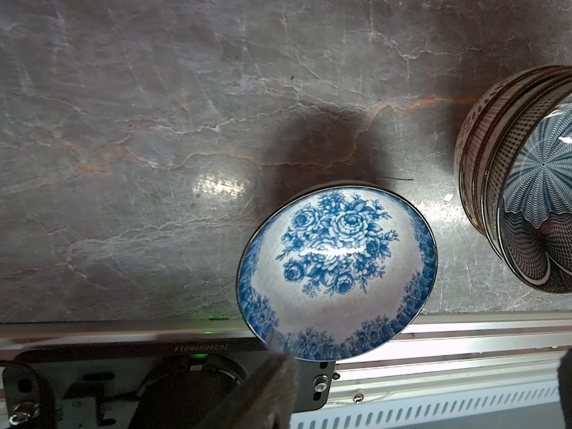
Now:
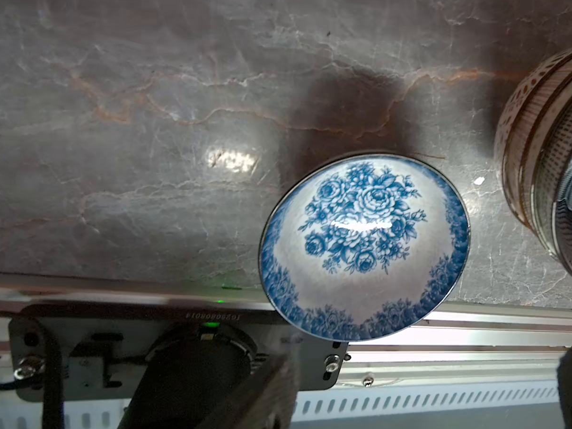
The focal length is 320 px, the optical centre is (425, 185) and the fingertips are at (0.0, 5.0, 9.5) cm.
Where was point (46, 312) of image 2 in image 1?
[38, 357]
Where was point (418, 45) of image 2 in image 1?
[377, 80]
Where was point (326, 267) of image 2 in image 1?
[306, 291]
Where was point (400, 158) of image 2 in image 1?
[363, 187]
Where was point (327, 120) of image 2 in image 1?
[298, 155]
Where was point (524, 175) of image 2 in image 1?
[476, 194]
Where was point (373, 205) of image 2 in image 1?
[347, 229]
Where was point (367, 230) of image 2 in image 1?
[343, 253]
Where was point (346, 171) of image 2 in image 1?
[317, 201]
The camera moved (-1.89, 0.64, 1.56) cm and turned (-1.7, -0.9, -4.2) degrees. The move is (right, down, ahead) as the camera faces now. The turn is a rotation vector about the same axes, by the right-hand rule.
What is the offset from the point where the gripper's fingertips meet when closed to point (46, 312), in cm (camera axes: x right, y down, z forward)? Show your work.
In image 1: (38, 357)
Lens distortion: small
With the camera's turn undone = (38, 357) rotated by (1.7, 0.9, 4.2) degrees = (45, 314)
Shift in y = 314 - 312 = 2 px, too small to triangulate
Depth ~ 18.7 cm
Right of the camera ~ -22.3 cm
Down from the camera ~ 7.0 cm
Offset = (right, down, depth) - fingertips = (-22.3, 7.0, 18.7) - (0.0, 5.0, 9.5) = (-22.3, 2.0, 9.2) cm
Would closing now pinch that exact spot? no
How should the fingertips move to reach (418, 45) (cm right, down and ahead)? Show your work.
In image 1: (377, 80)
Lens distortion: small
With the camera's turn undone = (377, 80) rotated by (1.7, 0.9, 4.2) degrees = (390, 67)
Shift in x = 390 - 418 = -28 px
Pixels from centre = 390 - 425 = -35 px
Depth = (focal length * move right - pixels from centre * move ahead) / shift = (320 * (-1.89) - (-35) * 1.56) / (-28) = (-604.8 - (-54.6)) / (-28) = -550.2 / (-28) = 19.7 cm
Right of the camera ~ -0.4 cm
Down from the camera ~ -8.1 cm
Offset = (right, down, depth) - fingertips = (-0.4, -8.1, 19.7) - (0.0, 5.0, 9.5) = (-0.4, -13.1, 10.2) cm
Would closing now pinch that exact spot? no
